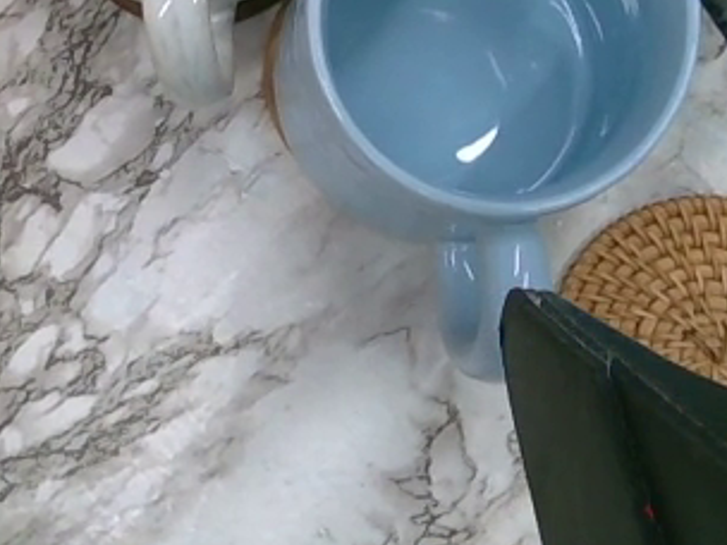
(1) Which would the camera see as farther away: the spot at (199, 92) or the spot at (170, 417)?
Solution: spot at (170, 417)
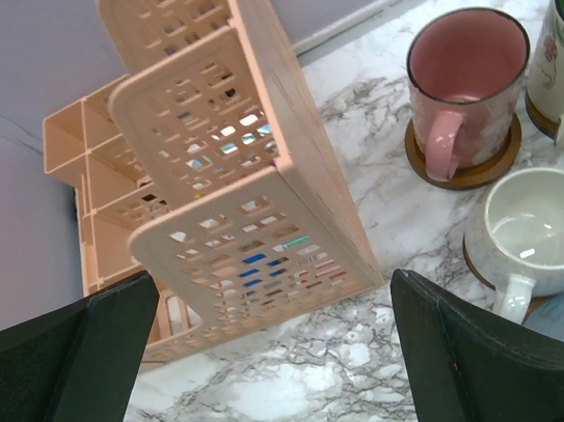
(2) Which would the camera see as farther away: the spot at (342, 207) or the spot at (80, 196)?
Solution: spot at (80, 196)
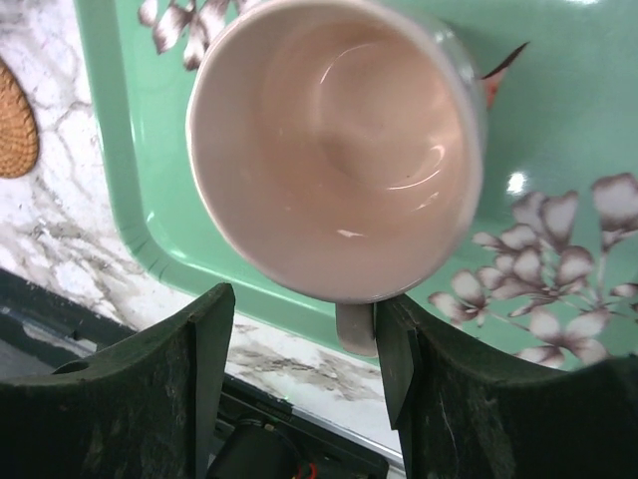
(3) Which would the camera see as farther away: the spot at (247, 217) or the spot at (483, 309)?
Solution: spot at (483, 309)
